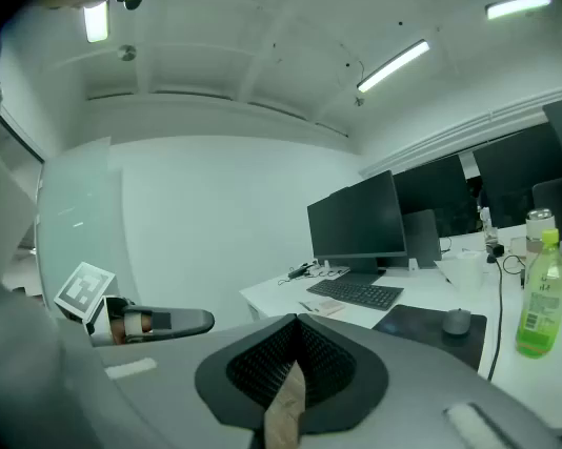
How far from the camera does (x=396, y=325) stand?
0.28 m

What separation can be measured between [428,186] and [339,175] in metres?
2.17

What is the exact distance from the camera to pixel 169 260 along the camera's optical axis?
1.30m

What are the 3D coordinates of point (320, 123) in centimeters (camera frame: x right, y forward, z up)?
(74.5, 291.0, 206.7)

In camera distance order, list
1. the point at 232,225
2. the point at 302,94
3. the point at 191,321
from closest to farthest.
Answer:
the point at 191,321 < the point at 232,225 < the point at 302,94

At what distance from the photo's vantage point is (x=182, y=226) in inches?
56.02

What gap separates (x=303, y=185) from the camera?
2171mm

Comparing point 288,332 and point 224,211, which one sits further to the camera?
point 224,211

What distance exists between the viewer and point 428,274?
433mm

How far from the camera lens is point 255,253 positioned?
1649 millimetres

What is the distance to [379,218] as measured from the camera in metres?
0.52

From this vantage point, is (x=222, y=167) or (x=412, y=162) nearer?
(x=222, y=167)

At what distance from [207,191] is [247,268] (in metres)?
0.89

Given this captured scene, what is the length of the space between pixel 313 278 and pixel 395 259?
0.47 meters

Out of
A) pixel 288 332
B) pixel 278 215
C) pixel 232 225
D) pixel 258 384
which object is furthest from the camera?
pixel 278 215

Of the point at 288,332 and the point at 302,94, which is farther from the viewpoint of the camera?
the point at 302,94

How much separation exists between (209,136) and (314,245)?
1836mm

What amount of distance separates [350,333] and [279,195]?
6.365 ft

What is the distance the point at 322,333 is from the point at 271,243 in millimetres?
1690

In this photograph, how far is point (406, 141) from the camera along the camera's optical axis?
2148mm

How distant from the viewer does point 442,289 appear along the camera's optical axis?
319 millimetres

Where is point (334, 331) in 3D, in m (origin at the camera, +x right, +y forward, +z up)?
(0.028, 0.073, -0.059)

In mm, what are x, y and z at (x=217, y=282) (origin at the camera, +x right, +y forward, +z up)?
(-616, 1426, -538)
